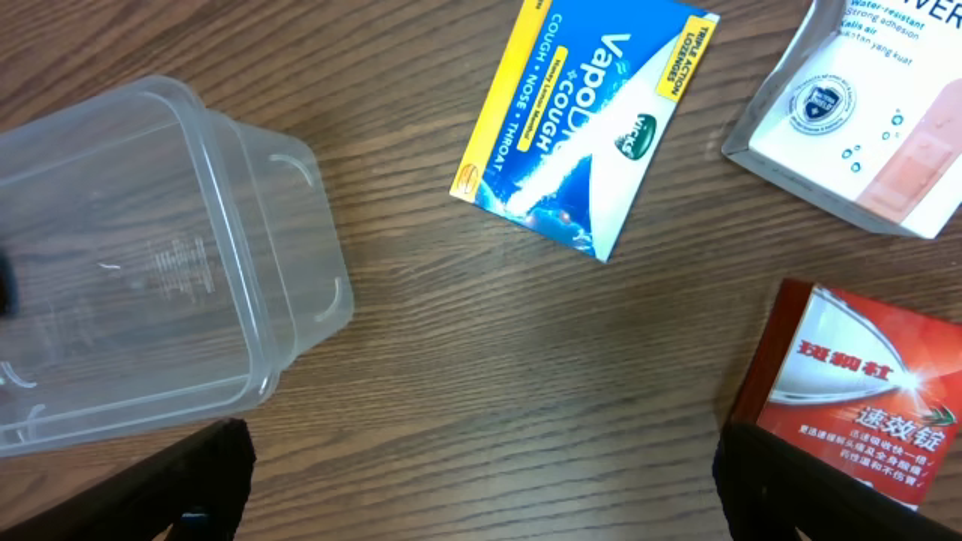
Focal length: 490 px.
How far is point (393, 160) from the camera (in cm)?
26.6
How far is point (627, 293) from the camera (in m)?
0.247
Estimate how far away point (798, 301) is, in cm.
21.0
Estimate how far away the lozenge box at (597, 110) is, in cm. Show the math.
True size ~ 7.7 cm
Opposite edges: (500, 68), (660, 138)
Size in pixels = sqrt((660 - 500)**2 + (138 - 68)**2) = 175 px
Depth = focal length * true size / size in pixels = 490 * 7.7 / 175 = 21.6 cm
